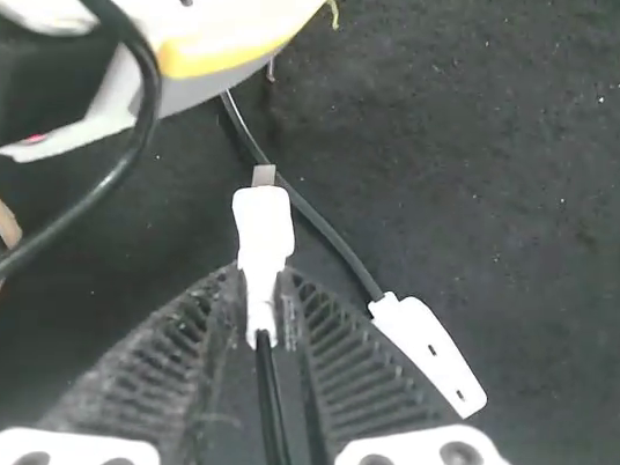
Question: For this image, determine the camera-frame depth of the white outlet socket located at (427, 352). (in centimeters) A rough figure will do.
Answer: 21

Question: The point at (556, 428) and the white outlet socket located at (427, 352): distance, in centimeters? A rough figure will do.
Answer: 7

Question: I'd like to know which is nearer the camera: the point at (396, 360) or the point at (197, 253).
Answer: point at (396, 360)

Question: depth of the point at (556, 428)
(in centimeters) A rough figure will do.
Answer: 24

